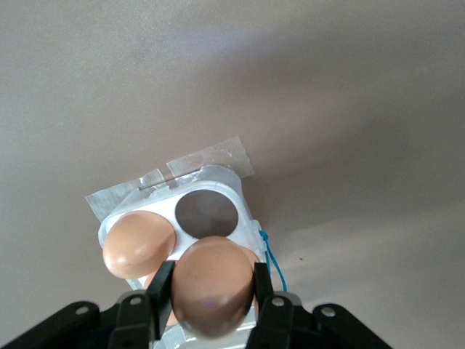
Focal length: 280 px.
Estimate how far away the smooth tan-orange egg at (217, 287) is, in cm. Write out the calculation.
Real size ≈ 3.8 cm
Endpoints: (171, 287), (253, 287)
Size in pixels = 253 - 171 = 82 px
Distance from the camera = focal length · real size / size in pixels = 280 · 3.8 / 82 = 13.0 cm
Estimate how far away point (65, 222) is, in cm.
23.5
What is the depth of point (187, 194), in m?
0.182
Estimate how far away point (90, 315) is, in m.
0.106
